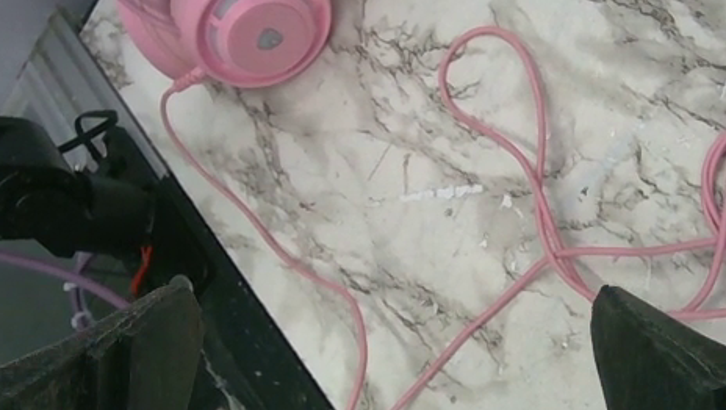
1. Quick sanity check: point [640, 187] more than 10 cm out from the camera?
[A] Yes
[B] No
[A] Yes
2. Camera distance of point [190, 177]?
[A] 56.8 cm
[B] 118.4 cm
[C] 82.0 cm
[A] 56.8 cm
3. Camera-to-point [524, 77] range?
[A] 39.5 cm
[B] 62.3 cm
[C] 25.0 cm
[A] 39.5 cm
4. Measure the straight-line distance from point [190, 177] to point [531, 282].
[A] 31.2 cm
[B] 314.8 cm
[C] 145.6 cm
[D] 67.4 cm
[A] 31.2 cm
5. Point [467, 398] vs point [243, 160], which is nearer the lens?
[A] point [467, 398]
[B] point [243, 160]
[A] point [467, 398]
